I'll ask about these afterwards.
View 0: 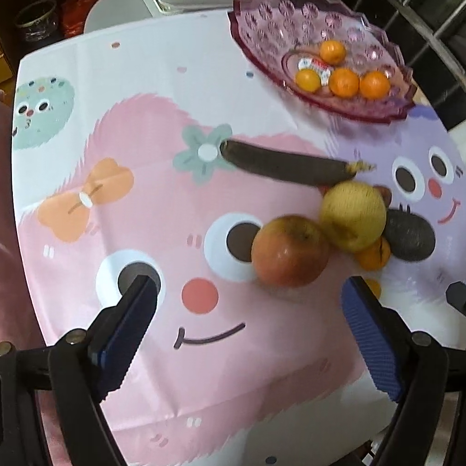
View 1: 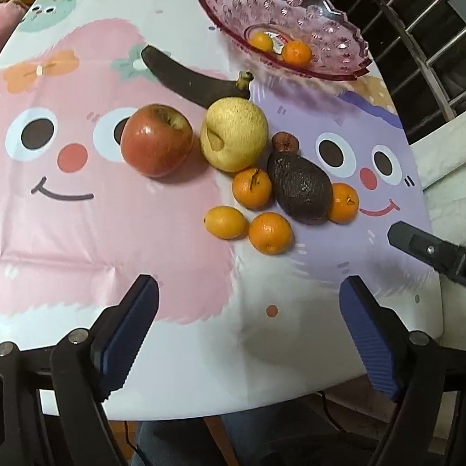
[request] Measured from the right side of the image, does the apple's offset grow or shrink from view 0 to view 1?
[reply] Grow
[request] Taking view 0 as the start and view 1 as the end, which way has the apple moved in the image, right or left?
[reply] Left
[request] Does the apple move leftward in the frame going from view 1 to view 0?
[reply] No
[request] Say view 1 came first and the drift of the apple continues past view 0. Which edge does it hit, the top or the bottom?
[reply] The bottom
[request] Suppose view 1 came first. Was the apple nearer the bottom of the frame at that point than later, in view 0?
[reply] No
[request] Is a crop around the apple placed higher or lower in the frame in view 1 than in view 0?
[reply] Higher
